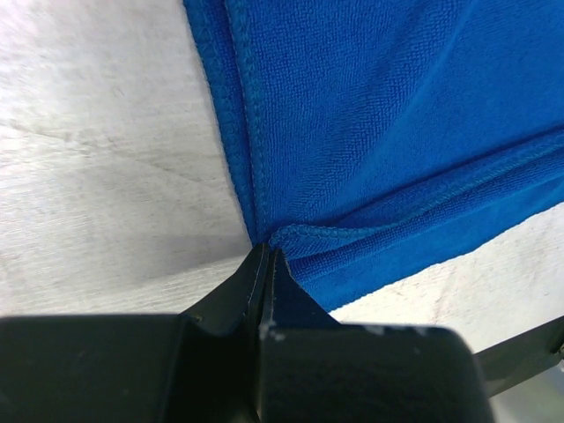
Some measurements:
Point x=515, y=33 vs point x=58, y=409, which is nearer the lens? -> point x=58, y=409
Distance of point x=426, y=45 from camera < 0.082 m? Yes or no? -> no
Answer this for the image: point x=45, y=86 closer to the camera than point x=279, y=53? Yes or no? -> yes
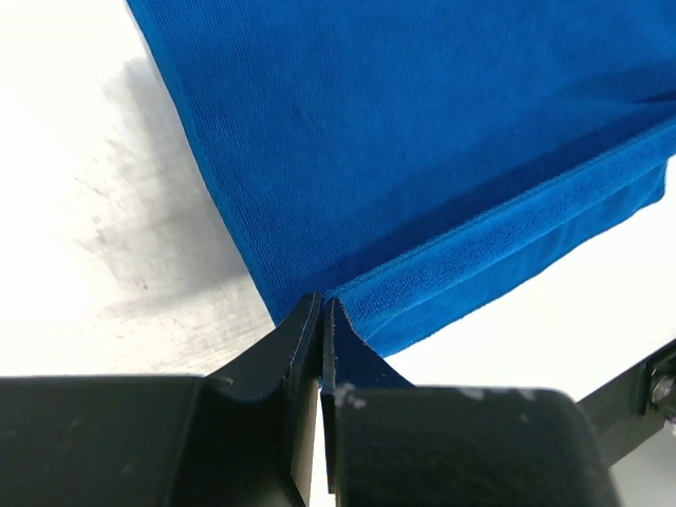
Point x=32, y=297 vs point x=417, y=160, which is nearer the lens? -> point x=32, y=297
Distance of point x=100, y=277 from camera < 0.08 m? Yes or no? -> no
Answer this for the image: point x=503, y=278 closer to the camera than point x=278, y=83? Yes or no? -> no
